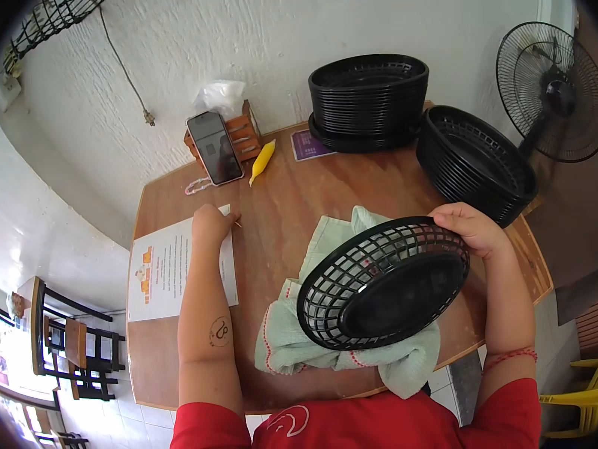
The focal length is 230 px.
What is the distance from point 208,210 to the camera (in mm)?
366

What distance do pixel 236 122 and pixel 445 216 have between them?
16.25 inches

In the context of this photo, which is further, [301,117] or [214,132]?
[301,117]

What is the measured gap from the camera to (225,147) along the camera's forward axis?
17.17 inches

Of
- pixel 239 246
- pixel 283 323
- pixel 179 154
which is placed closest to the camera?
pixel 283 323

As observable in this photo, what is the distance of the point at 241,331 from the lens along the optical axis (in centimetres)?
32.8

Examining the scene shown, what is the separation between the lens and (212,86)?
367 mm

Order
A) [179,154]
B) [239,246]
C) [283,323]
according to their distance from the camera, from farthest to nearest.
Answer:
[179,154] > [239,246] > [283,323]

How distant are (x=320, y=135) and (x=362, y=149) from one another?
0.094 m

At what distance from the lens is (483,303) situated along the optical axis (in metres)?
0.265

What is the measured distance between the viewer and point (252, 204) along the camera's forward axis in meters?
0.448

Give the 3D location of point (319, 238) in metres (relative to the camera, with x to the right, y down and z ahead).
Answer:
(0.034, 0.023, 0.376)

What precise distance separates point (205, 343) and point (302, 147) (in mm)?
427

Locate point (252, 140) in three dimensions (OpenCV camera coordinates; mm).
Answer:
(-102, -183, 469)

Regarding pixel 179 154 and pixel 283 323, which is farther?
pixel 179 154

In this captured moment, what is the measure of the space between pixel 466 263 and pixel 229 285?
357mm

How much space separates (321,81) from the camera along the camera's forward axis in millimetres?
391

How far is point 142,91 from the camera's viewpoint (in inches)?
13.82

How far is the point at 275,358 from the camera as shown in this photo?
0.257 m

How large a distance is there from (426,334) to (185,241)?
1.502 feet

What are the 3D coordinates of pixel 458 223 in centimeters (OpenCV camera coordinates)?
(18.6, -0.3, 22.0)

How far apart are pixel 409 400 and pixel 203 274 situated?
33.0 centimetres

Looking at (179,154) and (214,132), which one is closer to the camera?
(214,132)
